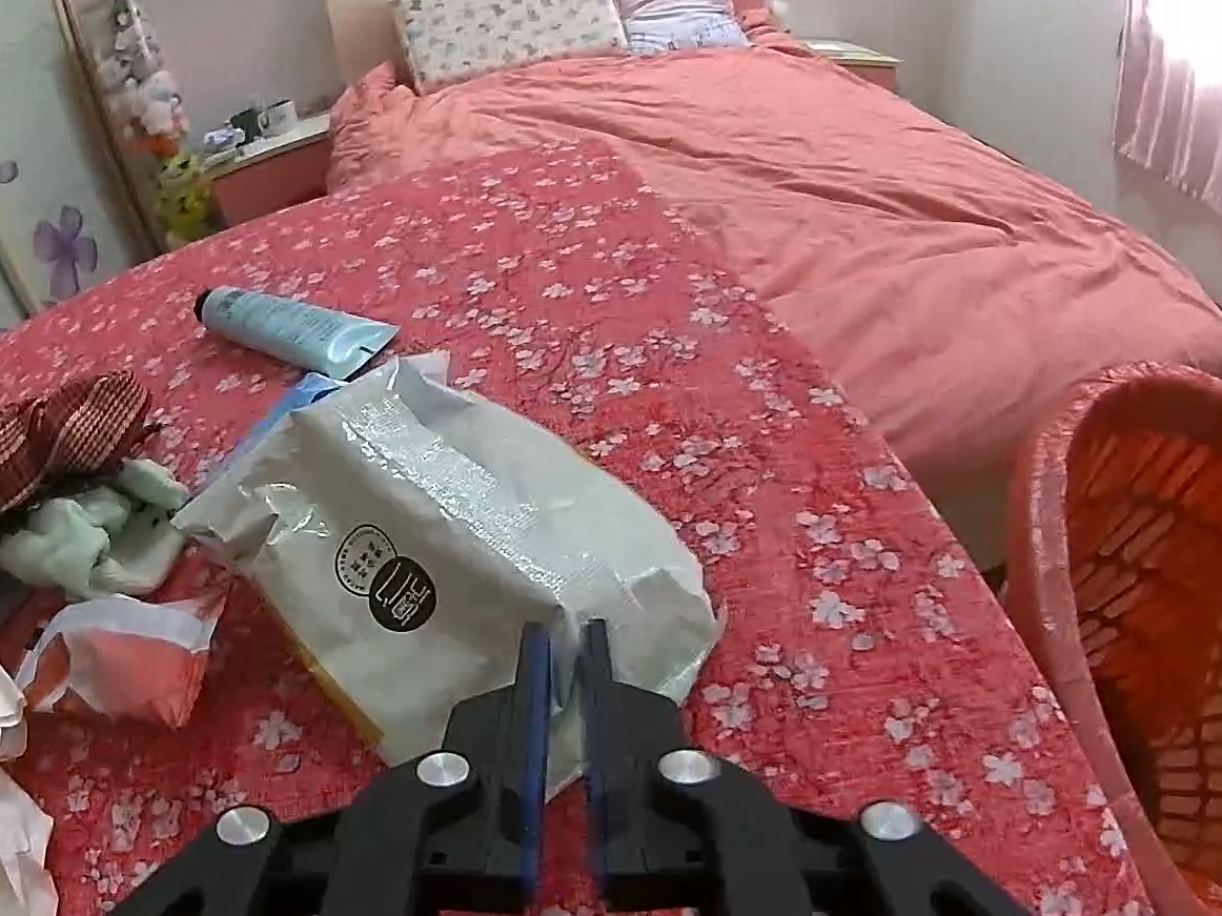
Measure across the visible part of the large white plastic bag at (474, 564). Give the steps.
Physical span ≈ 7.8 cm
Edge pixels: (328, 691), (593, 462)
Span in the image = √((593 - 328)² + (691 - 462)²) = 350 px
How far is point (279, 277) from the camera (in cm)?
30.3
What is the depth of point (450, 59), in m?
1.526
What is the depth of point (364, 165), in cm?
116.7
